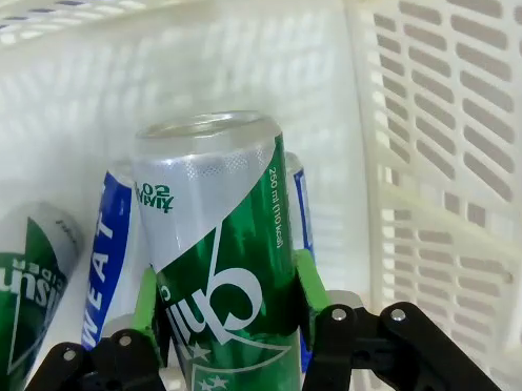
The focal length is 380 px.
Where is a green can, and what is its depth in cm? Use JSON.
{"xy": [221, 241], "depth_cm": 10.9}
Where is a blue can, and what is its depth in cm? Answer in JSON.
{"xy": [113, 252], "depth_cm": 17.7}
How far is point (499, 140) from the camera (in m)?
0.121
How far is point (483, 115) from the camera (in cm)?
12.8
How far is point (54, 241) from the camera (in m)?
0.186
